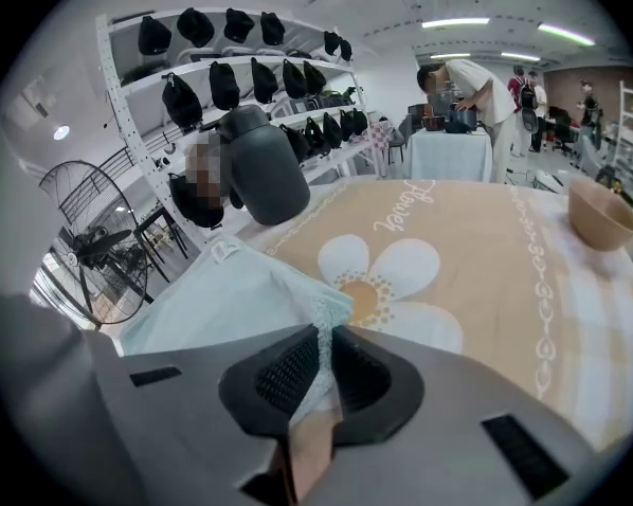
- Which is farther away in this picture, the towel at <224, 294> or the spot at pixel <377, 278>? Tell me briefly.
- The farther one is the towel at <224, 294>.
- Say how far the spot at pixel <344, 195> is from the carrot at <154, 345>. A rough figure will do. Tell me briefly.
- I can't find the carrot in this picture.
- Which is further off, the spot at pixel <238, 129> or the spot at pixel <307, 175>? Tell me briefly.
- The spot at pixel <307, 175> sits farther back.
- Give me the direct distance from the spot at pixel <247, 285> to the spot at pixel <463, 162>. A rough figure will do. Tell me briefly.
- Around 156 cm, point to point.
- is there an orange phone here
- nope
